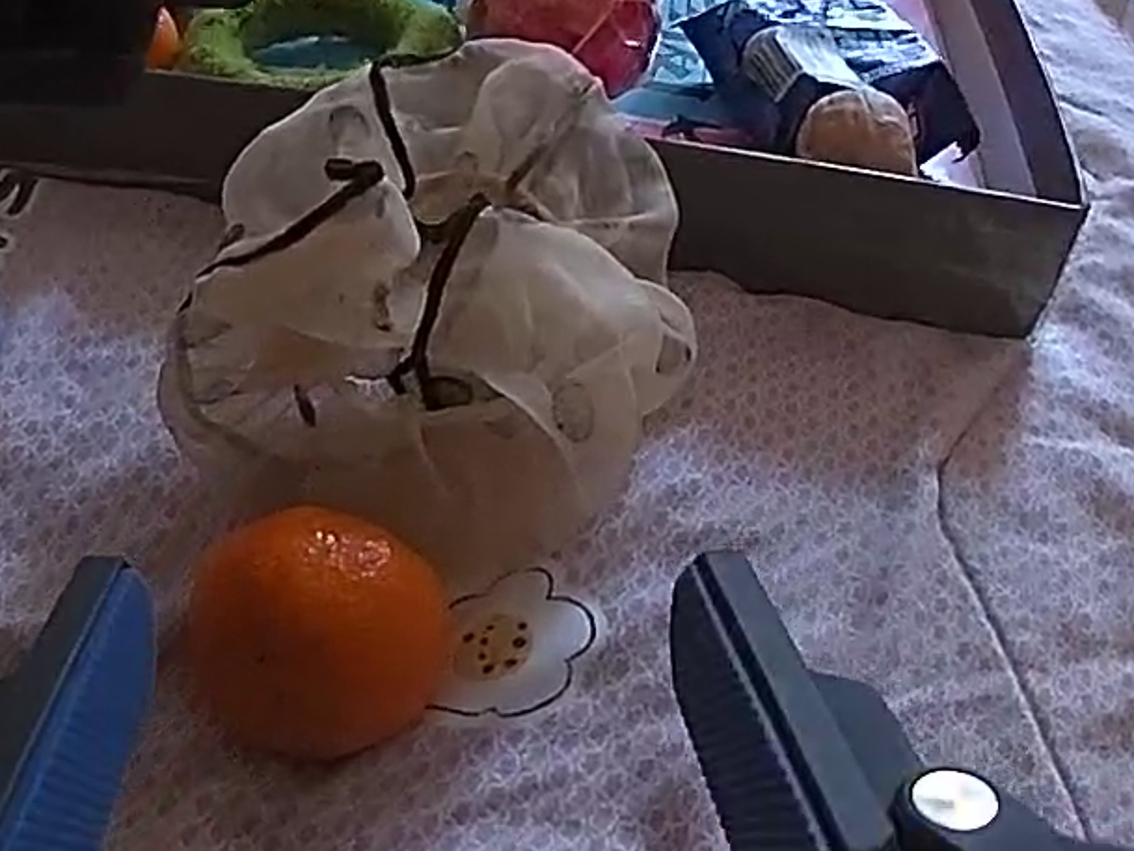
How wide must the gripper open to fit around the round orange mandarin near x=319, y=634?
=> 0.042 m
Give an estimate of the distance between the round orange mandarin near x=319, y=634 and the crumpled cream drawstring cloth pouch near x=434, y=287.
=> 0.056 m
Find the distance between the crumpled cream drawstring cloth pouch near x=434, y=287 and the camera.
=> 0.177 m
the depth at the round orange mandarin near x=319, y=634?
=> 0.162 m
